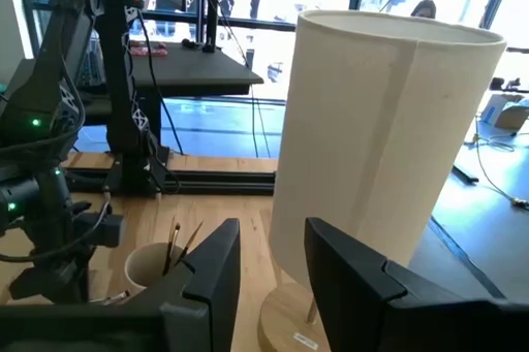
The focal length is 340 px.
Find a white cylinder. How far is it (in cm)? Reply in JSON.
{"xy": [392, 72], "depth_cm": 21.2}
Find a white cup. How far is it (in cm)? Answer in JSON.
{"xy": [147, 259], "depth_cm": 44.7}
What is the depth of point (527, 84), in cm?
400.4
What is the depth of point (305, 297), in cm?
49.1
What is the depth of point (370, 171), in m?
0.25
